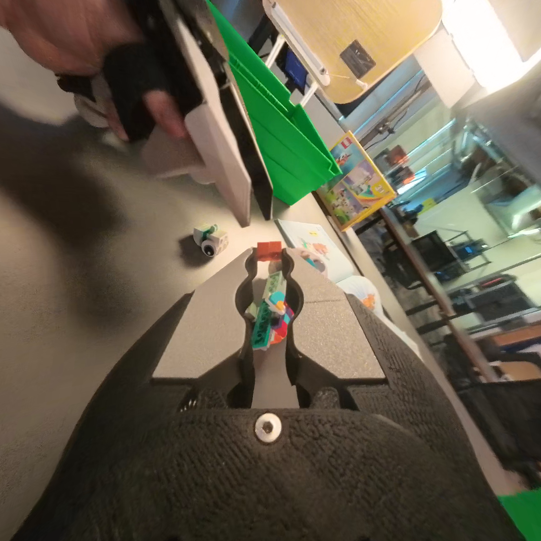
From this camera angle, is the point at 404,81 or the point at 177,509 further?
the point at 404,81

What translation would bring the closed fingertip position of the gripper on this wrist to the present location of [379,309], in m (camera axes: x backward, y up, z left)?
(-0.264, -0.085, -0.201)

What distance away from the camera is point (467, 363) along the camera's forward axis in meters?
1.77

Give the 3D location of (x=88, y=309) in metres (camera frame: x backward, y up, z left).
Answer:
(-0.127, -0.022, 0.101)

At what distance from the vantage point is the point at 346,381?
6.3 cm

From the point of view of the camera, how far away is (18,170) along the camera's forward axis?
13.7 centimetres

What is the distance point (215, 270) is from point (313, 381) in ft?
0.51

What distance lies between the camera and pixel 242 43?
0.36m

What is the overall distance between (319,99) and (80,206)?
4465mm

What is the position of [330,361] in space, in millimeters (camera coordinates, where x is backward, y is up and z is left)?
(-69, -27, -18)

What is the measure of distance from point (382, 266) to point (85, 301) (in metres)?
3.96

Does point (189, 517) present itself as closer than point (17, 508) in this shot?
Yes

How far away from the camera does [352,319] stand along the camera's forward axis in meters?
0.08

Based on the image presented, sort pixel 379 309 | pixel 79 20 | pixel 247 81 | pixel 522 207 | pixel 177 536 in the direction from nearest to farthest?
pixel 177 536 < pixel 79 20 < pixel 247 81 < pixel 379 309 < pixel 522 207

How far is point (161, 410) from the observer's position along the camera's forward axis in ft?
0.19

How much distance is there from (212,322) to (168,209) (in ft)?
0.53

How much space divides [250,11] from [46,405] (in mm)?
3012

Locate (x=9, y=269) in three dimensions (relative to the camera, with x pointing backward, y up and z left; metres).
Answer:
(-0.112, 0.000, 0.129)

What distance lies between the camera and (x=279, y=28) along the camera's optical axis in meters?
0.51

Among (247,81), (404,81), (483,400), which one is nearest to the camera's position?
(247,81)

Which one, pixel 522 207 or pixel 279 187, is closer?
pixel 279 187

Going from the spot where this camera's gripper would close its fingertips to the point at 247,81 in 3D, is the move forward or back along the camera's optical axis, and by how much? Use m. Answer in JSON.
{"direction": "forward", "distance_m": 0.070}

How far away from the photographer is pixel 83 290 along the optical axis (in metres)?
0.13

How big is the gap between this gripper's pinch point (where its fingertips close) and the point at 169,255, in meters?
0.09

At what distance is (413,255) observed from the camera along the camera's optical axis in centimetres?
207.0

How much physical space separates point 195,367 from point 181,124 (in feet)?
0.41

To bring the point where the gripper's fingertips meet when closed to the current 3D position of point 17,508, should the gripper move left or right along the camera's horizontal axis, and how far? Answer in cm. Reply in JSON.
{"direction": "left", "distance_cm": 9.1}
